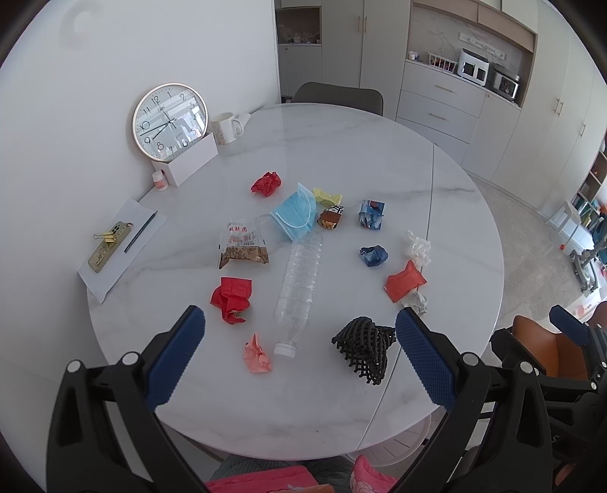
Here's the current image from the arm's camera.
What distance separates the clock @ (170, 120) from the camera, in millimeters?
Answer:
It's 550 millimeters away.
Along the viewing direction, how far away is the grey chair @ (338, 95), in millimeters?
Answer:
955 millimeters from the camera.
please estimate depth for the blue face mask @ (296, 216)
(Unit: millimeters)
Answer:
Around 461 millimeters.
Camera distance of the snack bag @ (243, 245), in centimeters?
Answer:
42.3 centimeters.
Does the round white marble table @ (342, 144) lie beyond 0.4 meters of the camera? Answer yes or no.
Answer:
Yes
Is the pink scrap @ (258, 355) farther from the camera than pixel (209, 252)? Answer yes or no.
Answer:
No
